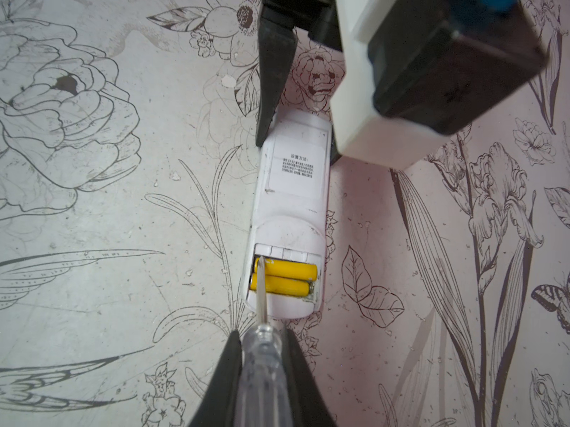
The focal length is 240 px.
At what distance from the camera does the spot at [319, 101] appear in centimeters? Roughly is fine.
22 centimetres

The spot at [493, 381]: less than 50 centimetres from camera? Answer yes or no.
yes

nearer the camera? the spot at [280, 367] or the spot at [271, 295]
the spot at [280, 367]

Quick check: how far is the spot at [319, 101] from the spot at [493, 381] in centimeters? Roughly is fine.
27 centimetres

